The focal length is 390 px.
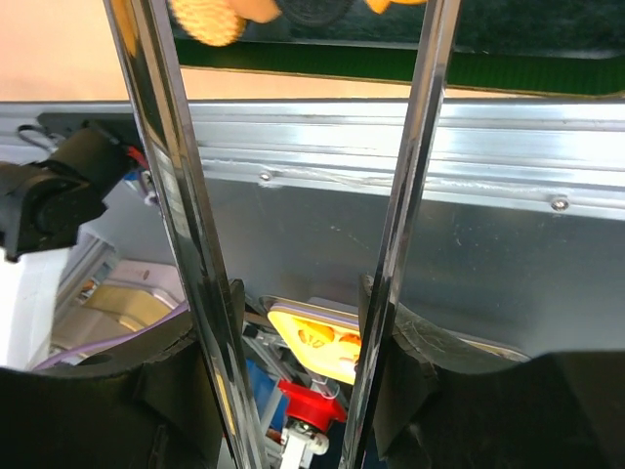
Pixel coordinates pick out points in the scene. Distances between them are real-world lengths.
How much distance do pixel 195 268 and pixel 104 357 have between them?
0.025m

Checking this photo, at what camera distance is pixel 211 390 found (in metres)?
0.096

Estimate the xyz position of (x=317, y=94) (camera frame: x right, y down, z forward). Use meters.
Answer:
(0.002, -0.102, 0.276)

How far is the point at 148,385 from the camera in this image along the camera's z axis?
0.204ft

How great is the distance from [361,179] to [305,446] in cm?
78.8

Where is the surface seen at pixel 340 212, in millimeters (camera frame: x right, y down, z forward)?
(25, -24, 372)

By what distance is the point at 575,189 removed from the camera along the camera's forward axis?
10.10 inches

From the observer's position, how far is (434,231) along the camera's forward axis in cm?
34.2

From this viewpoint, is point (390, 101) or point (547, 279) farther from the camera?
point (547, 279)

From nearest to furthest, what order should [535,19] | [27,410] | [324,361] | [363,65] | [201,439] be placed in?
[27,410] < [201,439] < [535,19] < [363,65] < [324,361]

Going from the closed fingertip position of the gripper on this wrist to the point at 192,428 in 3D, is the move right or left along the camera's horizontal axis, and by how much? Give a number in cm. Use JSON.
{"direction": "left", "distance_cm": 2.1}

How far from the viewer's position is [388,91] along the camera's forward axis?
0.830 feet

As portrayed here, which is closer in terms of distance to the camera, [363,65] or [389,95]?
[363,65]

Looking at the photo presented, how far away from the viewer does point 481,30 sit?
0.652 feet

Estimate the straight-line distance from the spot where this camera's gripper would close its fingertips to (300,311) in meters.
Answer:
0.358

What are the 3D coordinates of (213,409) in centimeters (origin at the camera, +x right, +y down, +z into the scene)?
(-2.6, 4.5, 10.0)

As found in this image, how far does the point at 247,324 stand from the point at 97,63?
1.750 feet

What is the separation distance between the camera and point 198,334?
9.0cm

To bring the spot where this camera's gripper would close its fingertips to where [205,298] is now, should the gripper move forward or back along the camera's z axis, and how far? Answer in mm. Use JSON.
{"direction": "back", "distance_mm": 64}

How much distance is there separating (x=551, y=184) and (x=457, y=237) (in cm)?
9.2

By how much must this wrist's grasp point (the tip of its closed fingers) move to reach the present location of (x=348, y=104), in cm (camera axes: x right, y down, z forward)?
(2.9, -11.4, 12.4)

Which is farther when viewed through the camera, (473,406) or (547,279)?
(547,279)

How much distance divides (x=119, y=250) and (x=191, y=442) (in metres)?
0.702

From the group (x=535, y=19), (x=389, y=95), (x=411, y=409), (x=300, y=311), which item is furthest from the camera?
(x=300, y=311)

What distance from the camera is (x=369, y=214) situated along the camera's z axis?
1.172 ft

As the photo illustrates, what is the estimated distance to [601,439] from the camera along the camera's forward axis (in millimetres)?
30
